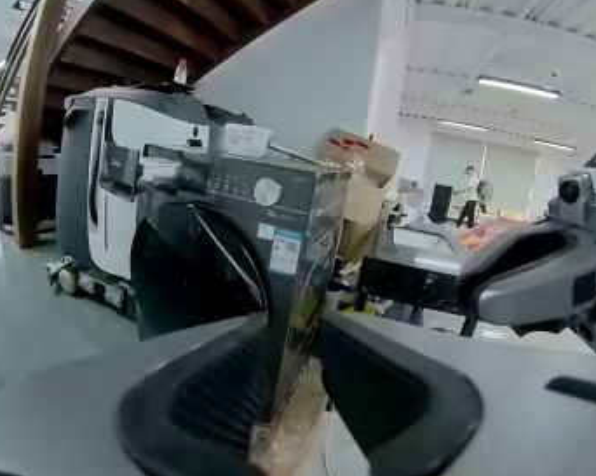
[request] Depth ordering question: the spot at pixel 445,65 in front of the spot at pixel 366,117 relative to the camera?
1) Yes
2) No
[reply] 2
[request] Measure the straight-line distance from the spot at pixel 445,65 to the spot at pixel 511,44.
1) 1.12 meters
2) 0.52 meters
[reply] 1
[request] Given 1 meter, is the spot at pixel 419,56 nearer the camera than that?
1) No
2) Yes
[reply] 1
[request] How far does the spot at pixel 314,46 sit from the spot at pixel 419,56?
1) 2.16 meters
2) 9.17 meters
3) 4.45 meters
4) 1.05 meters
[reply] 1
